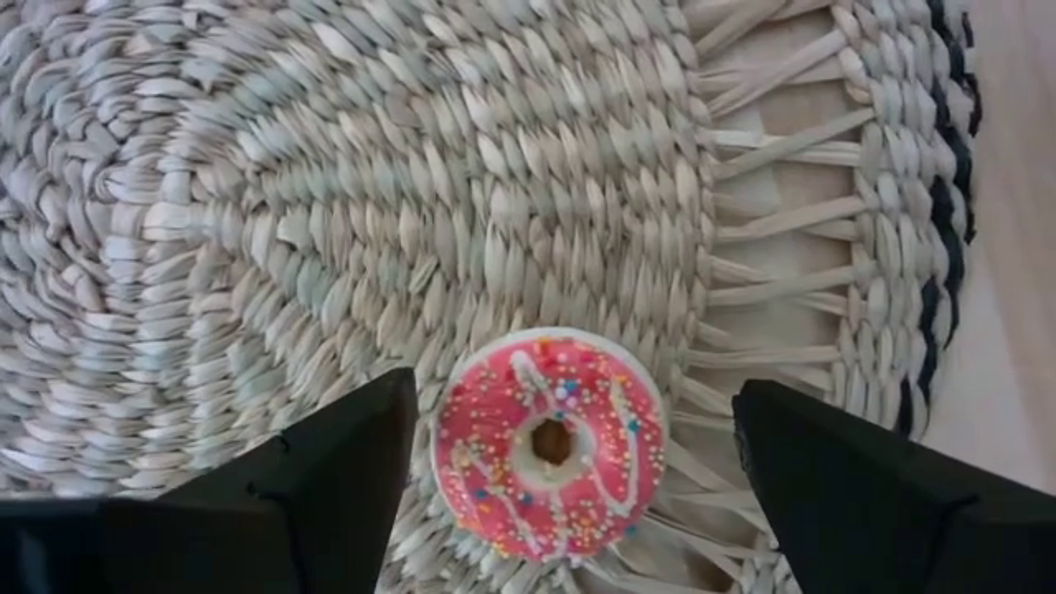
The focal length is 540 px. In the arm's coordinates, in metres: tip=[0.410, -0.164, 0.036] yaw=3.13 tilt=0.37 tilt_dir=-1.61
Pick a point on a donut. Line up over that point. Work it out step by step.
Donut: at (550, 446)
Spot straight below the gripper: (582, 394)
Gap right in the image: about -0.007 m
Gap up in the image: about -0.011 m
Image right, in the arm's axes = (cos(yaw), sin(yaw)) = (cos(3.13), sin(3.13)) = (-1.000, 0.012)
Image up, in the arm's axes = (-sin(yaw), cos(yaw)) = (-0.012, -1.000)
Move = gap right * image right + gap up * image up = -0.007 * (-1.000, 0.012) + (-0.011) * (-0.012, -1.000) = (0.007, 0.011) m
Target = tip + move = (0.410, -0.164) + (0.007, 0.011) = (0.417, -0.153) m
Distance to move = sqrt(0.007^2 + 0.011^2) = 0.013 m
Lined up before the move (within 0.02 m)? 0.013 < 0.02, so yes
